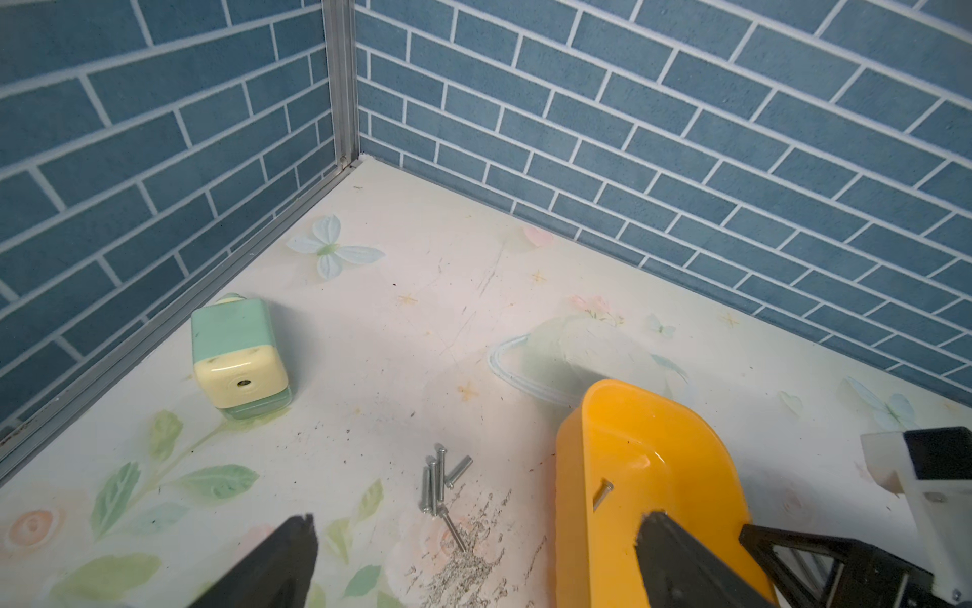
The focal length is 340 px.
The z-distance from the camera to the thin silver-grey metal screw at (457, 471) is 316 mm.
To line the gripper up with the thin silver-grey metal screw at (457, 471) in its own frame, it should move 16 mm to the left and 168 mm down.
